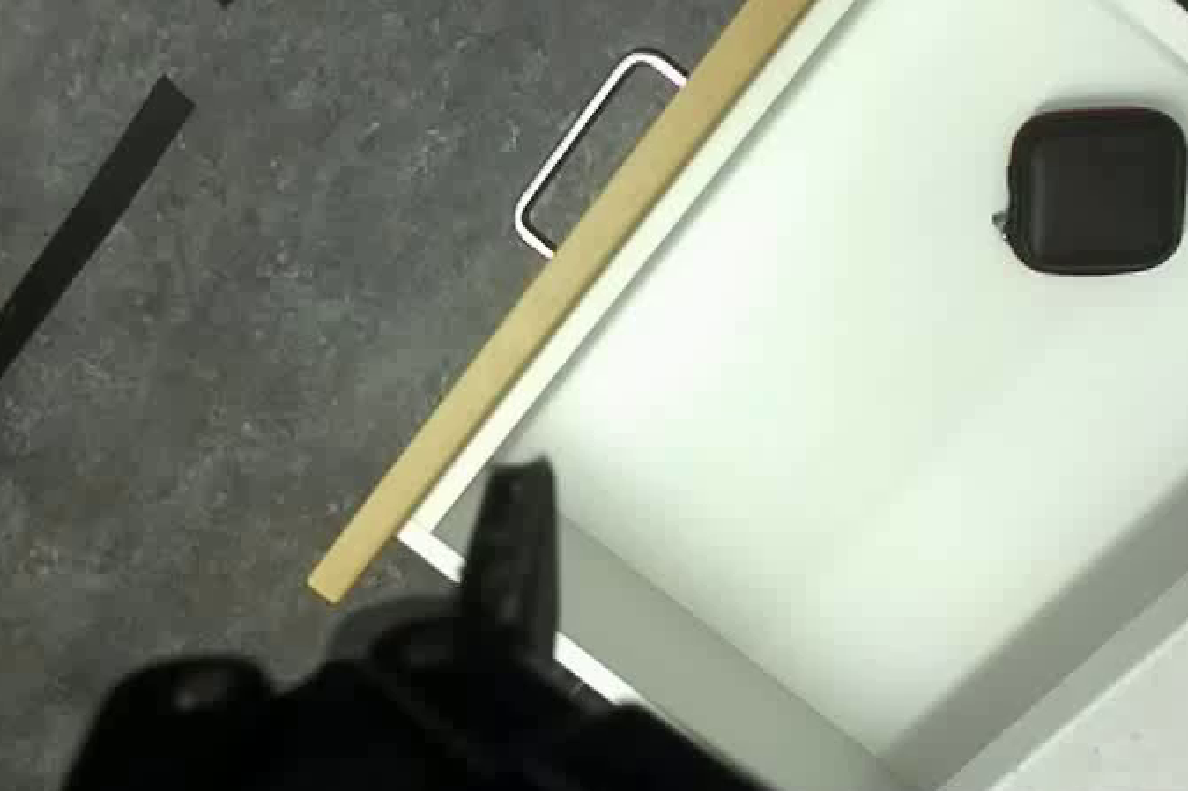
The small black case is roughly 7.4 cm across.
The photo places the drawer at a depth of 63.3 cm.
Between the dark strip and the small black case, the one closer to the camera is the small black case.
